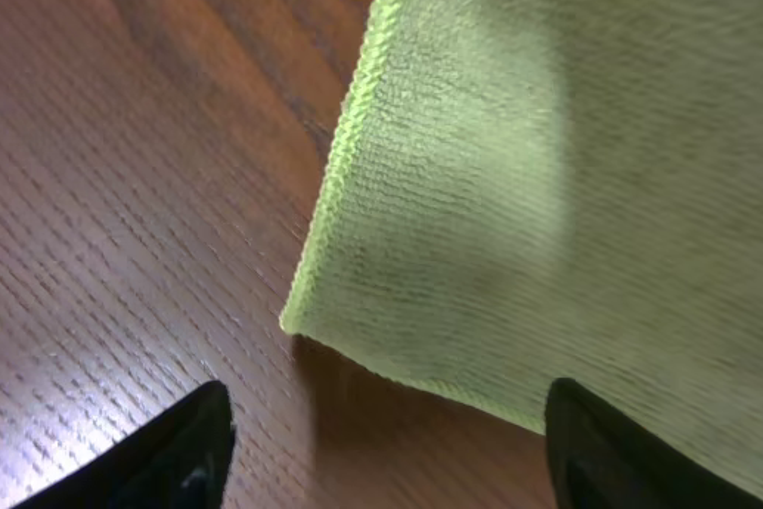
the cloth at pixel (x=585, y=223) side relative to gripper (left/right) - right
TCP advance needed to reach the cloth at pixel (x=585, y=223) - 0.04 m
